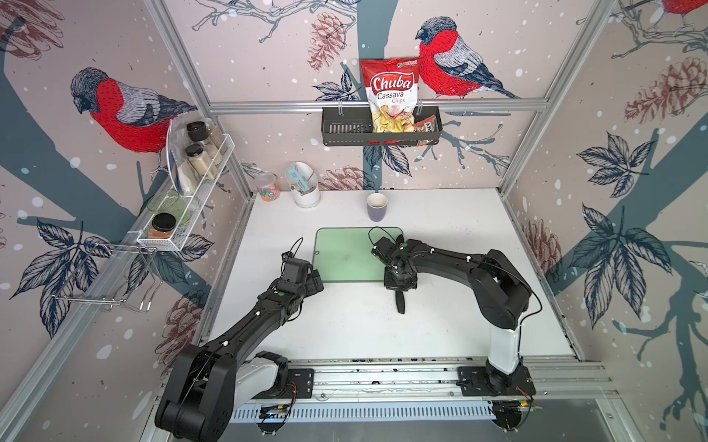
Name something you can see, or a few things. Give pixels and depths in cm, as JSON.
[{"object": "glass jar with candies", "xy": [268, 185], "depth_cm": 114.8}, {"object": "teal packet in holder", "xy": [302, 183], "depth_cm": 106.1}, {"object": "small dark snack packet", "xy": [430, 124], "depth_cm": 87.6}]
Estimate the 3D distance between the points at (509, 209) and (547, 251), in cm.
28.1
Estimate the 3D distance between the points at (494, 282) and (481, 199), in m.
0.777
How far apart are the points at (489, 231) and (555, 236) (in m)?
0.219
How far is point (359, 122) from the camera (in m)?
0.963
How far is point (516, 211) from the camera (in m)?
1.176
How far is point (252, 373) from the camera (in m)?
0.558
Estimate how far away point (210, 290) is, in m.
0.978
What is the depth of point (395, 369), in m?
0.777
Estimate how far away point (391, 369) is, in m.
0.778
